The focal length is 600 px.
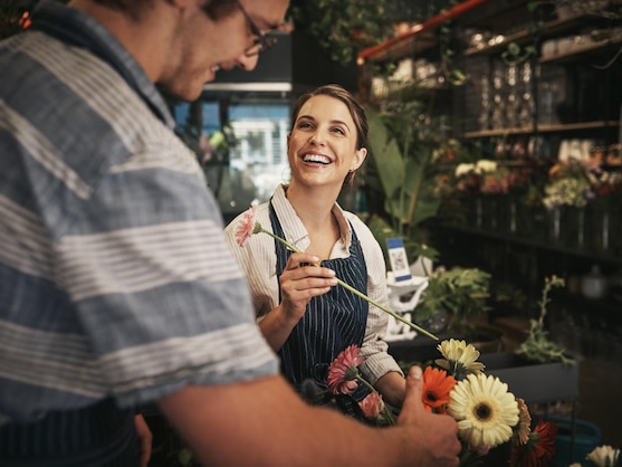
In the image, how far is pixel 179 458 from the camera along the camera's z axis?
4.21ft

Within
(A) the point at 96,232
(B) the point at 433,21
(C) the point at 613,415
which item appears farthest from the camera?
(B) the point at 433,21

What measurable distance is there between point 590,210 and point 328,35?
84.1 inches

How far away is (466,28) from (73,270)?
6.81 meters

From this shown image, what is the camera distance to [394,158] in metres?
2.52

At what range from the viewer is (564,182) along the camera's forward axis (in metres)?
4.08

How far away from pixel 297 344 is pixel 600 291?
3734mm

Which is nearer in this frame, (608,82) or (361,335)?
(361,335)

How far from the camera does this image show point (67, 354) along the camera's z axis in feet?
1.94

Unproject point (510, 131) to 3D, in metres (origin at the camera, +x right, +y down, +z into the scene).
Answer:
(1.99, -1.02, 6.01)

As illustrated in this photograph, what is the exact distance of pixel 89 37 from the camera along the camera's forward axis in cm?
62

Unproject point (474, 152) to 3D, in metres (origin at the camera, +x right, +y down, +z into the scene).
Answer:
(1.40, -0.70, 5.17)

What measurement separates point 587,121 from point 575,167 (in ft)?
4.17

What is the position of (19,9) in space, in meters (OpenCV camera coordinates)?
(-1.31, -1.01, 2.71)

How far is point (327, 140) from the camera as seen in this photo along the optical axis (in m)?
1.28

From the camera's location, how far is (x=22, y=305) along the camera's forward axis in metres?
0.57

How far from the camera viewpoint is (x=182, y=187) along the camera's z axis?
56cm

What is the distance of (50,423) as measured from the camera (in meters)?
0.67

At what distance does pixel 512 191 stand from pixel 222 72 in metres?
2.51

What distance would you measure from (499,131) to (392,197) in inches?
151

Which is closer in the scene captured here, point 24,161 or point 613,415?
point 24,161

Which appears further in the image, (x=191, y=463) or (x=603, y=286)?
(x=603, y=286)

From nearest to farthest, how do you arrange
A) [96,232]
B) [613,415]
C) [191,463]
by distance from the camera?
1. [96,232]
2. [191,463]
3. [613,415]
